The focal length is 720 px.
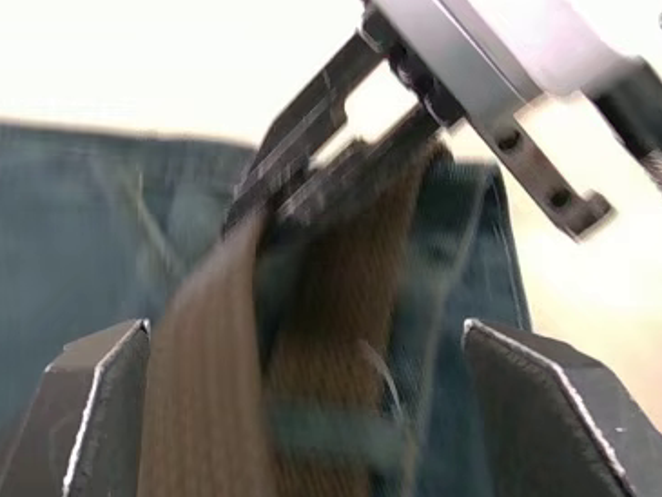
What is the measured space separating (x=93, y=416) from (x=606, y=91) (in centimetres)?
12.3

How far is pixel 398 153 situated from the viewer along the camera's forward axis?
0.629 feet

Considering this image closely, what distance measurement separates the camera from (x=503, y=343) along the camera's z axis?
3.60 inches

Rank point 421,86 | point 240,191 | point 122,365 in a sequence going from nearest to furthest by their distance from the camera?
point 122,365
point 421,86
point 240,191

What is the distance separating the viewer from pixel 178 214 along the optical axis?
26.7cm

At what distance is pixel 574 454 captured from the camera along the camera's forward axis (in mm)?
72

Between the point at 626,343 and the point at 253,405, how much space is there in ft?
0.516

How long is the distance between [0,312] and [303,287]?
103 millimetres

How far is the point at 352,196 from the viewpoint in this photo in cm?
19.9

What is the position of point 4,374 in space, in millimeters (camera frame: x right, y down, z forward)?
(-101, 39, 209)

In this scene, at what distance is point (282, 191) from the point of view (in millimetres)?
210

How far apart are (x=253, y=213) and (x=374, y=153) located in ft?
0.137

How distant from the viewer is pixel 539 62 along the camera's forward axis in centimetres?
12.9

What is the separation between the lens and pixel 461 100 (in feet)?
0.458

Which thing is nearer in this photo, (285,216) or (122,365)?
(122,365)

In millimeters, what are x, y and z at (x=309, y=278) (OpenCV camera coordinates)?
(-7, 9, 217)

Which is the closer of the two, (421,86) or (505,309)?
(421,86)

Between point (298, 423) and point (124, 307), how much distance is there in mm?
79

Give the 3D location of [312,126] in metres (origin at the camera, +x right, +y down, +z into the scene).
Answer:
(-0.006, -0.034, 0.205)

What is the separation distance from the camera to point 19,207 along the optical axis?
0.268 metres

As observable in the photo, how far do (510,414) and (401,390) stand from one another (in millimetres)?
113

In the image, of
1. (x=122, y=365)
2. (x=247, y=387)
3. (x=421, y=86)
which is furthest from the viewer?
(x=421, y=86)
